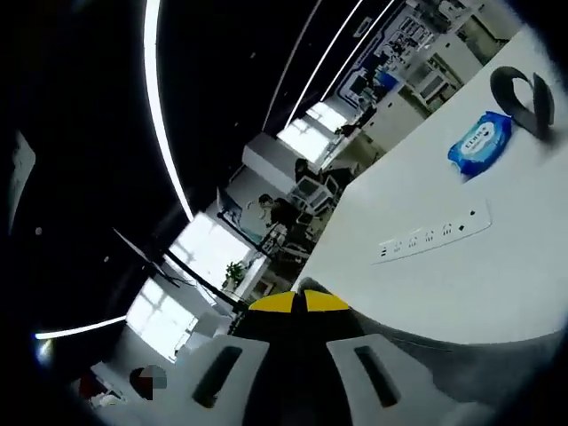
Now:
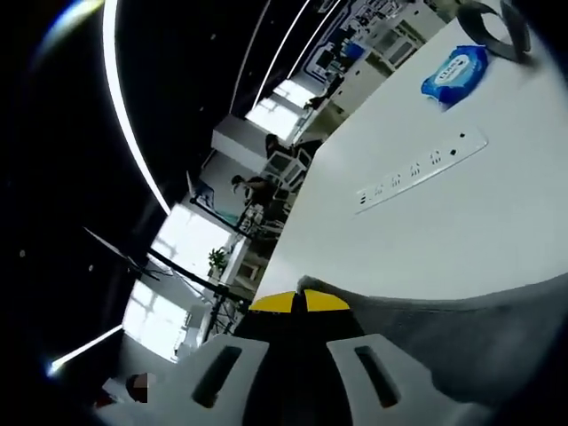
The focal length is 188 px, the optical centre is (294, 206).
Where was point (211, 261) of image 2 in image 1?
[228, 273]
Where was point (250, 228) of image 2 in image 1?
[271, 248]
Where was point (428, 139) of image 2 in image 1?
[445, 209]
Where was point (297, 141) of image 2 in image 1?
[326, 167]
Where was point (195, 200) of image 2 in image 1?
[222, 214]
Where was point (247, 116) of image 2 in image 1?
[278, 135]
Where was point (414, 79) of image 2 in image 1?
[443, 138]
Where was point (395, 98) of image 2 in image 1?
[424, 153]
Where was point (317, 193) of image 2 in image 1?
[344, 233]
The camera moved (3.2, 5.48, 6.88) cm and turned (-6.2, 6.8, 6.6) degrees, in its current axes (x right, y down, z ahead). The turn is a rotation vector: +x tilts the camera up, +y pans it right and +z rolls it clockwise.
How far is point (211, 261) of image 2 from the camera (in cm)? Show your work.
Same point in image 1: (228, 273)
Lens distortion: too large to triangulate
Depth by eye ≈ 277.7 cm
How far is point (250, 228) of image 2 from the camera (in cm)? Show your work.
Same point in image 1: (271, 248)
Lens distortion: small
Corrected for the turn = (271, 248) rotated by (6.2, -6.8, -6.6) degrees = (252, 231)
Disparity in y = 231 - 228 = 3 px, too small to triangulate
Depth by eye ≈ 214.9 cm
